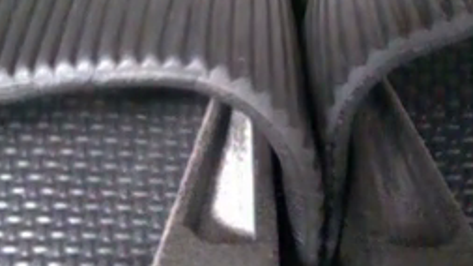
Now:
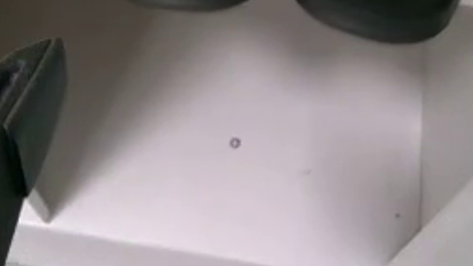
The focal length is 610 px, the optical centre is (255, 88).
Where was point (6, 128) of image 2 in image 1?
on the gripper
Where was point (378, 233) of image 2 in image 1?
out of view
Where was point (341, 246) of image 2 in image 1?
out of view
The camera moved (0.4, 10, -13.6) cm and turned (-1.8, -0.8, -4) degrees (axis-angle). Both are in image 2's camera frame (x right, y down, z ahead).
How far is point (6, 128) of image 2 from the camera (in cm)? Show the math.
Same point in image 1: it moves with the camera, so can't triangulate
Estimated depth ≈ 10.1 cm
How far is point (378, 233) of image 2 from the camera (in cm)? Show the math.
Same point in image 1: out of view, so can't triangulate
Estimated depth ≈ 47.1 cm
